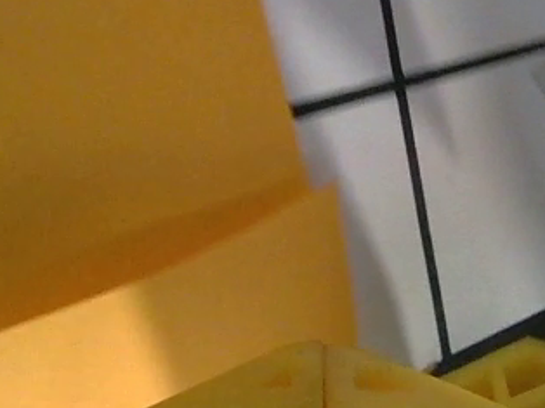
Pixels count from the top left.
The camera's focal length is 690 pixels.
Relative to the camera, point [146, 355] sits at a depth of thirteen centimetres.
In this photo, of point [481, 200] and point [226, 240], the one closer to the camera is point [226, 240].
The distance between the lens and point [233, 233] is fourteen centimetres.
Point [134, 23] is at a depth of thirteen centimetres.
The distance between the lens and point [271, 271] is fifteen centimetres.
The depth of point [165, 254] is thirteen centimetres.
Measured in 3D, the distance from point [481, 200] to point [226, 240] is nine centimetres.
